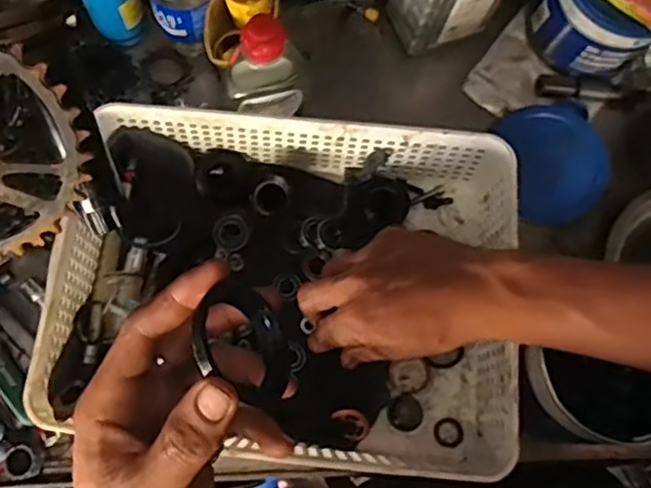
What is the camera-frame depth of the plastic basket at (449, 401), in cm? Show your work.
Edge pixels: (31, 352), (519, 352)
Real size across the view ≈ 37.3 cm
Apparent size = 519 - 31 = 488 px
Focal length ≈ 660 px
Distance from the camera = focal length * real size / apparent size = 660 * 37.3 / 488 = 50.4 cm
